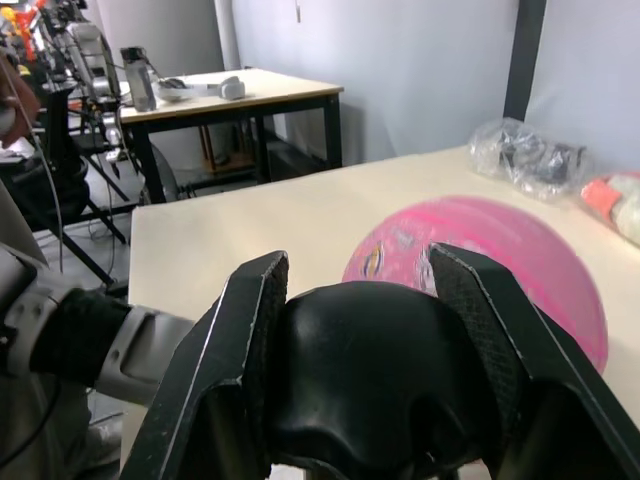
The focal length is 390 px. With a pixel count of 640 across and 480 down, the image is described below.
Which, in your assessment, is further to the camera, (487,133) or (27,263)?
(487,133)

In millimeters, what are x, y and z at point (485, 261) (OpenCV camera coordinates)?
(35, 5, 79)

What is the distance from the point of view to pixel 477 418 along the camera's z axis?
62 mm

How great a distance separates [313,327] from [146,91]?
5.089ft

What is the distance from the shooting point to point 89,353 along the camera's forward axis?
245 millimetres

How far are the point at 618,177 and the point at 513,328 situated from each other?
0.64 m

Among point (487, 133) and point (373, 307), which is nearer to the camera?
point (373, 307)

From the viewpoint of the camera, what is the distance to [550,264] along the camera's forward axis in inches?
8.72

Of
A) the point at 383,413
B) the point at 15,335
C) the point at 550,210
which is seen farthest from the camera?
the point at 550,210

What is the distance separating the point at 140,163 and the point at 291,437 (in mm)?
1533

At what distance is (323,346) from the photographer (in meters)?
0.07

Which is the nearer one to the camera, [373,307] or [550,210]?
[373,307]

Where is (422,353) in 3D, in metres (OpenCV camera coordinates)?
(0.018, 0.020, 0.068)

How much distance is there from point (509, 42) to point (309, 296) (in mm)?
1101

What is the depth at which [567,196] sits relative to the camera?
2.018 feet

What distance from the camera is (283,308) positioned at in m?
0.09

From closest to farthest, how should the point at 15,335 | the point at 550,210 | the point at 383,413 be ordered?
the point at 383,413 → the point at 15,335 → the point at 550,210

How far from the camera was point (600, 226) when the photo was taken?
1.799ft

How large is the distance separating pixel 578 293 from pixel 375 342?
20.8 centimetres

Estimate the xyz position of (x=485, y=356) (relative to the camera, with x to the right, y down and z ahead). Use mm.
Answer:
(30, 21, 67)

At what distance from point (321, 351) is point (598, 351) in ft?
0.77

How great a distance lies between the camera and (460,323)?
0.08 m

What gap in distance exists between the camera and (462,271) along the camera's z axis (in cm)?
7.8
